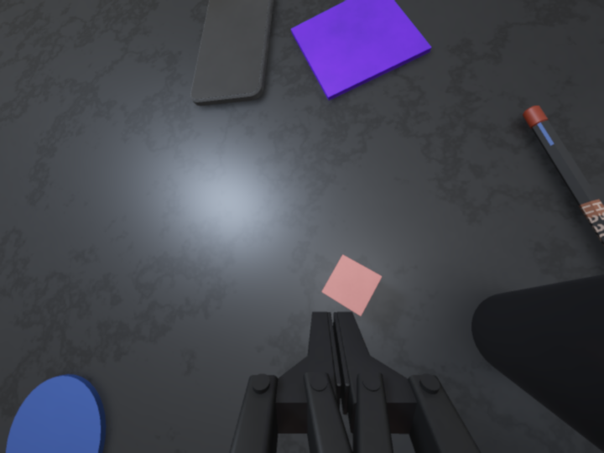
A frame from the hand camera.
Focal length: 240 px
**Question:** How far forward along the approach axis does the cube near (351,284) sit relative to the gripper's fingertips? No need to be exact.
**Answer:** 5 centimeters

**Question:** In the left-right direction, how far is the cube near (351,284) from the fingers? No need to be exact.
**Answer:** Right 2 centimeters

**Question:** To line the hand up with the coaster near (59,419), how far left or right, and how far up or down? No need to be exact.
**Answer:** Left 20 centimeters; down 13 centimeters

**Question:** Measure the gap from the fingertips to the cup. No need to be exact.
**Answer:** 7 centimeters

**Question:** What's the left/right, up/down, in/out move that gets the jaws onto the tile near (358,44)? No need to be exact.
**Answer:** Right 4 centimeters; up 14 centimeters; forward 19 centimeters

